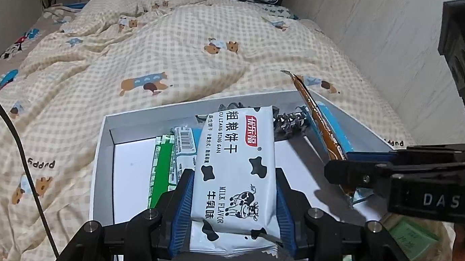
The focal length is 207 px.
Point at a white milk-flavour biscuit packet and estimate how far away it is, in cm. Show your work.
Location: (237, 165)
Endpoints: (195, 169), (275, 171)
Apparent span = sqrt((275 - 195)^2 + (171 - 169)^2) = 80 px
Actual span: about 4.4 cm
Depth = focal length * actual span / apparent span = 207 * 4.4 / 80 = 11.4 cm
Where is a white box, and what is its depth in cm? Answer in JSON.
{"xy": [103, 149], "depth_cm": 15.3}
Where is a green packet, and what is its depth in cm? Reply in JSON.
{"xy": [160, 173], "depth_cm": 16.1}
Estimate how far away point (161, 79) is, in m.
0.270
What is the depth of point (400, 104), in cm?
58.4
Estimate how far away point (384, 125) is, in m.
0.313
